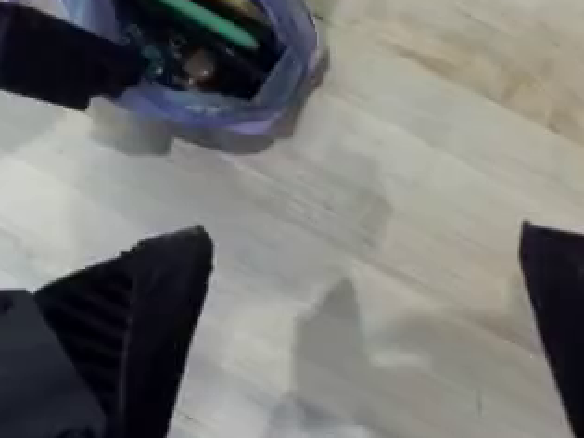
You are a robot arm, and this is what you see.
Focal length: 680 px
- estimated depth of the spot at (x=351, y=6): 18.3 in.
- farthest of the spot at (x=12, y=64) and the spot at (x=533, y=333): The spot at (x=533, y=333).
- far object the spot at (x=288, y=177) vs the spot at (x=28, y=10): The spot at (x=288, y=177).
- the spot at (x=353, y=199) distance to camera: 17.6 in.
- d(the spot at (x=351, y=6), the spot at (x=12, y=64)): 9.1 in.
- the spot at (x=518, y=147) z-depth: 17.3 in.
